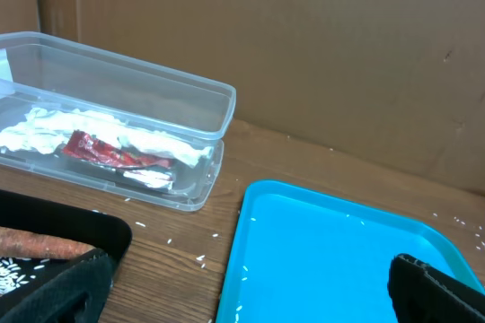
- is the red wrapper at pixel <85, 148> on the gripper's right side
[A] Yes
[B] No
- B
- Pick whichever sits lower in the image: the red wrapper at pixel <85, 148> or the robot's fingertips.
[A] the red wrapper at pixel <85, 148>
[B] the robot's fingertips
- B
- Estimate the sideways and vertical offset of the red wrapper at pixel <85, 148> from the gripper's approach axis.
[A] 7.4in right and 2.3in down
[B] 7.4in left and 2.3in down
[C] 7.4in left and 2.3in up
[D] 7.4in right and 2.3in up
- B
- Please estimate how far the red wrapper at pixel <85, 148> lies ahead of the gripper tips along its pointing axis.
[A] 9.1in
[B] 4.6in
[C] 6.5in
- A
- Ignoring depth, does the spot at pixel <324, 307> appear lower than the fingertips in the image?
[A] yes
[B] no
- A
